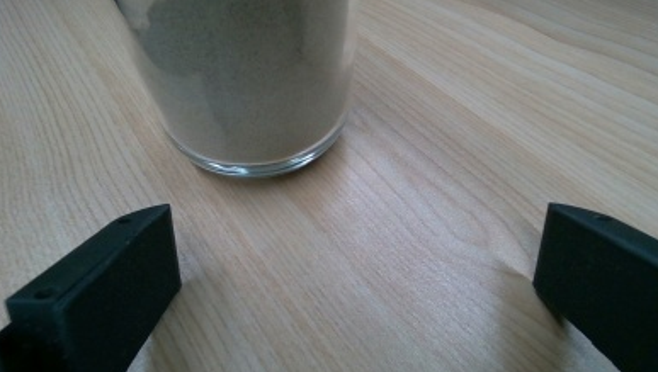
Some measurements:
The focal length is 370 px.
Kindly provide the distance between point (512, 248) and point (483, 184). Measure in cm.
About 1.7 cm apart.
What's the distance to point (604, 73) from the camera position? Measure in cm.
Its depth is about 11.7 cm.
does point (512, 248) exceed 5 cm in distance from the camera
yep
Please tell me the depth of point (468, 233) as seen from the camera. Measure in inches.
Maybe 3.1 in.
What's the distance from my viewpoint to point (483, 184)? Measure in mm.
Depth: 88 mm.
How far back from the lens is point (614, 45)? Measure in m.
That's 0.128 m.
